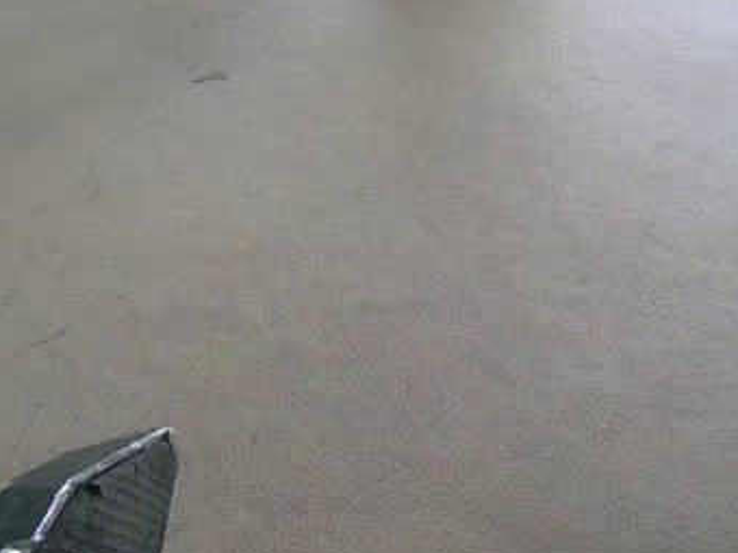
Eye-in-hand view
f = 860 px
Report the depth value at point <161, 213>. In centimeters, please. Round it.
17 centimeters
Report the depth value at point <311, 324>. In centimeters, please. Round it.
14 centimeters
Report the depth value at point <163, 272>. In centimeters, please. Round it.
15 centimeters
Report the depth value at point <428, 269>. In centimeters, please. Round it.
15 centimeters
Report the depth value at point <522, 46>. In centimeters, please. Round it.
21 centimeters
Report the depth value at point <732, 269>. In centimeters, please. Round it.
14 centimeters
